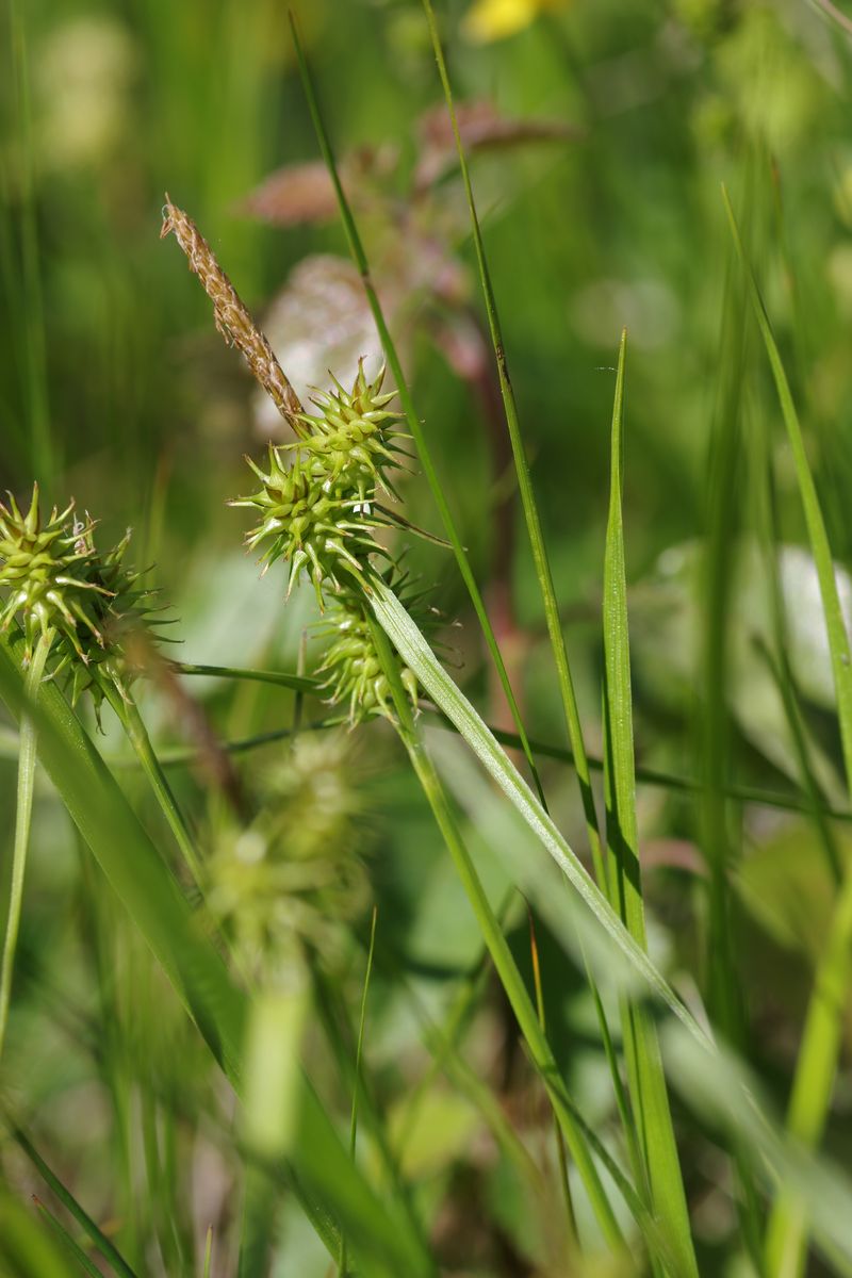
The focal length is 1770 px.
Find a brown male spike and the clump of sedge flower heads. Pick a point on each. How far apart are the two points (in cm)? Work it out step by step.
Brown male spike: at (234, 314), depth ≈ 10.1 cm
Clump of sedge flower heads: at (320, 490), depth ≈ 10.2 cm
Gap in the image plane ≈ 1.1 cm
Depth gap = 10.2 − 10.1 = 0.1 cm
Distance = √(gap in the image plane² + depth gap²) = √(1.1² + 0.1²) = 1.1 cm
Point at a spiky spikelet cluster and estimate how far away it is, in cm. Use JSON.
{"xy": [328, 487], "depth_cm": 10.2}
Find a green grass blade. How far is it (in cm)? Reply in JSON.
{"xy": [405, 403], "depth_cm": 10.7}
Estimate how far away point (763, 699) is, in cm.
14.9
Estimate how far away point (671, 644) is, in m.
0.153
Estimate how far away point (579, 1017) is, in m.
0.136
